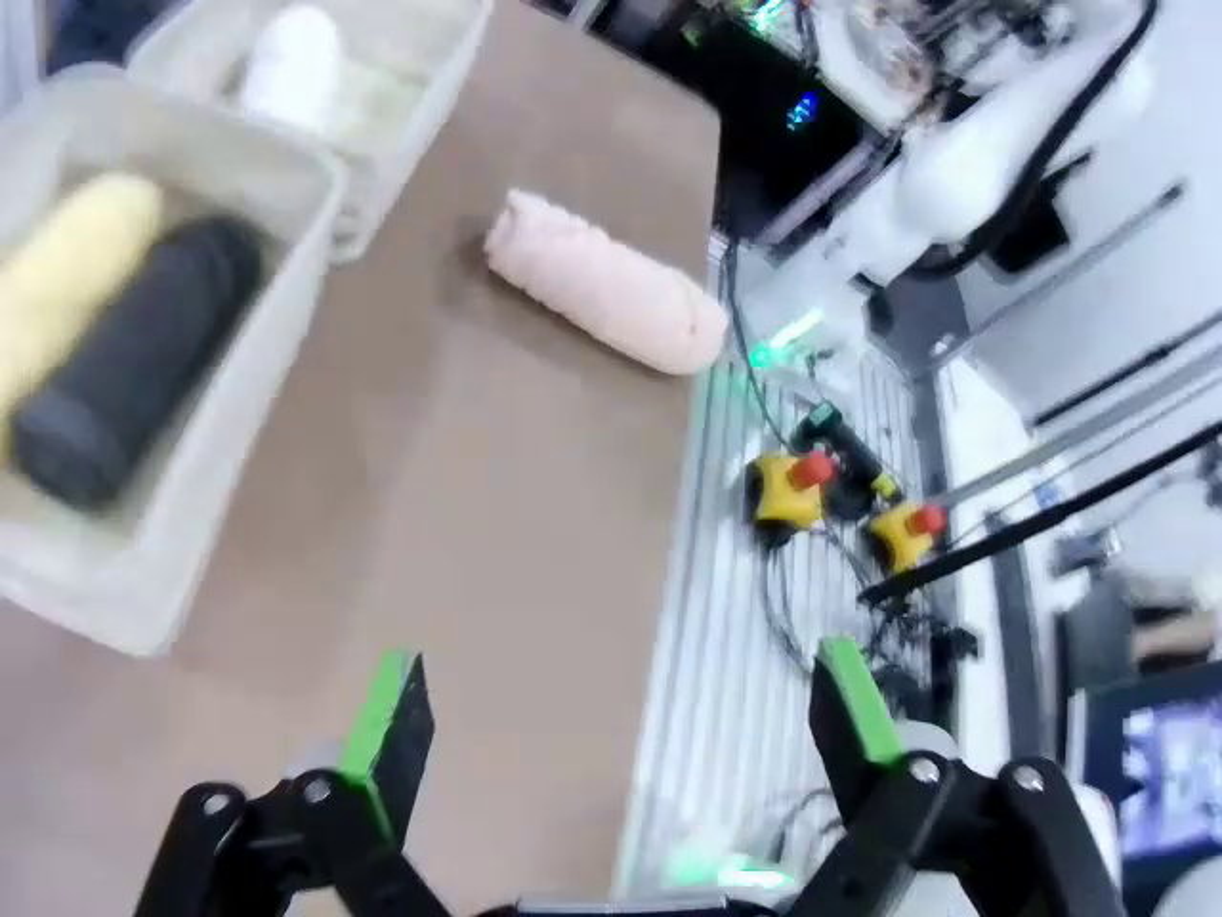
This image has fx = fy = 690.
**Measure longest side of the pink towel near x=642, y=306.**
The actual length of the pink towel near x=642, y=306 is close to 21.2 cm.

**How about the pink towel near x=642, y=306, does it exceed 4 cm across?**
yes

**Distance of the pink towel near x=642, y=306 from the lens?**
The camera is separated from the pink towel near x=642, y=306 by 55.0 cm.

